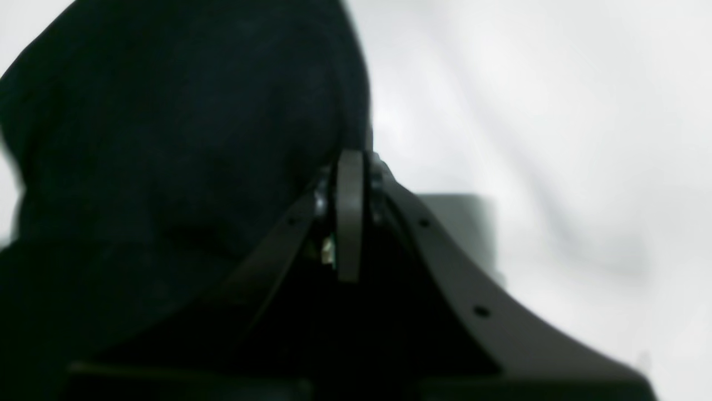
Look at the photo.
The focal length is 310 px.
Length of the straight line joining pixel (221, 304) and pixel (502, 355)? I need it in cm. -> 5.0 centimetres
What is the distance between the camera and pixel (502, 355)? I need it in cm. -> 4.8 centimetres
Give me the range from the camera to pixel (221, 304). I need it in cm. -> 5.9 centimetres
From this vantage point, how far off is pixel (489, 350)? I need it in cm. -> 4.9 centimetres
